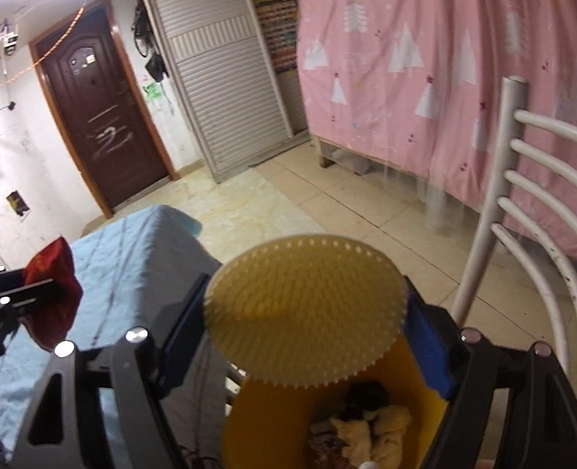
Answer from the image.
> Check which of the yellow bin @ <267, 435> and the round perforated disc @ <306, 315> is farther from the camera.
yellow bin
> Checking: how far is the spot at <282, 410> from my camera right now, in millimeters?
310
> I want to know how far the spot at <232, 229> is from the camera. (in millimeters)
1651
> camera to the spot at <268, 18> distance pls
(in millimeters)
1707
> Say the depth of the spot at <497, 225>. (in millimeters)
263
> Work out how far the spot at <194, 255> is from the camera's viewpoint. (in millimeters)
392
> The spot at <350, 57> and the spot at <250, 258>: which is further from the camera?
spot at <350, 57>
